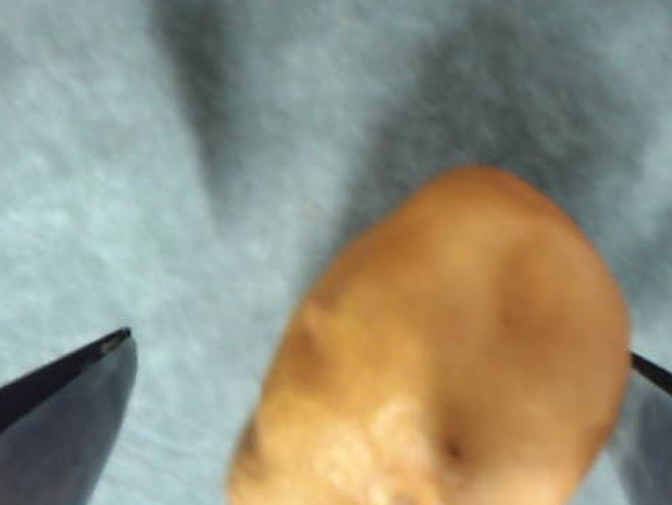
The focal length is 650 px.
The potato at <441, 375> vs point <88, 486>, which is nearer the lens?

the potato at <441, 375>

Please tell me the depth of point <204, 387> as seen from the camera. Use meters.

0.19 meters

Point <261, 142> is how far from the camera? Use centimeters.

14 centimeters

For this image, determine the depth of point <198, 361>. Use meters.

0.18 meters

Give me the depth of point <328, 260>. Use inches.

6 inches

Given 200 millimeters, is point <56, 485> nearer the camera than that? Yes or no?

yes

